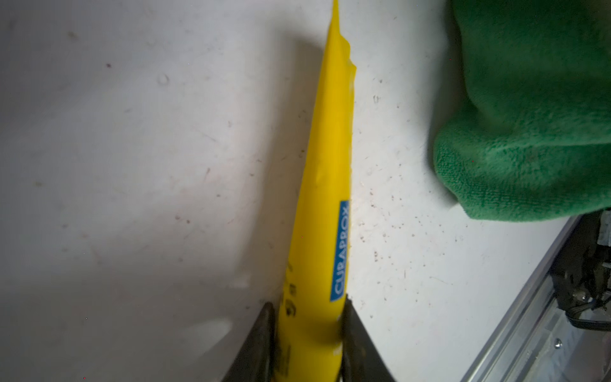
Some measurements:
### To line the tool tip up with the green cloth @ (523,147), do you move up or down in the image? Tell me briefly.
I'd say up.

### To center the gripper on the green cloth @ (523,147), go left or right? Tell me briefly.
Right.

